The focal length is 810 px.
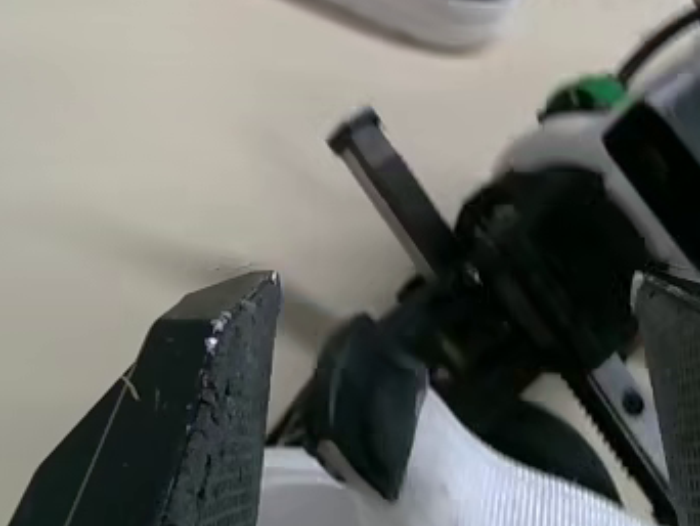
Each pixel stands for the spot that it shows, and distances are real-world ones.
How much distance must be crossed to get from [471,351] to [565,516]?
51 mm

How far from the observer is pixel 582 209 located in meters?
0.176

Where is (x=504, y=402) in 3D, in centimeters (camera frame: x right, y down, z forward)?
(3.5, 3.1, 18.2)

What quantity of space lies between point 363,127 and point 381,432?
0.299 feet

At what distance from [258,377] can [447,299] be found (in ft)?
0.295

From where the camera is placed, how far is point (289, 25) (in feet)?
1.106

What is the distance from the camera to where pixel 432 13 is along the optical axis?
0.342 metres

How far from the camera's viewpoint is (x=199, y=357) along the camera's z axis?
75 mm

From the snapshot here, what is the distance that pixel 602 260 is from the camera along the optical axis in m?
0.174

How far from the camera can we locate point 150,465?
6.5 centimetres

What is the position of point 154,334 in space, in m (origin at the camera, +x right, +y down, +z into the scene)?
(-0.019, 0.007, 0.079)

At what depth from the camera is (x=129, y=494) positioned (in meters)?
0.063

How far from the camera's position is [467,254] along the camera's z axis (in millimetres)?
183

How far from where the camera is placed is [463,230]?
20.5 cm

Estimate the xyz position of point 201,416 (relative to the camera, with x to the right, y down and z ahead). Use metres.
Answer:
(-0.013, 0.013, 0.071)

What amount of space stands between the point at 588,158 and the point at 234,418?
12.7cm

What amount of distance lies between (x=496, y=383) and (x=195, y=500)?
0.400 ft
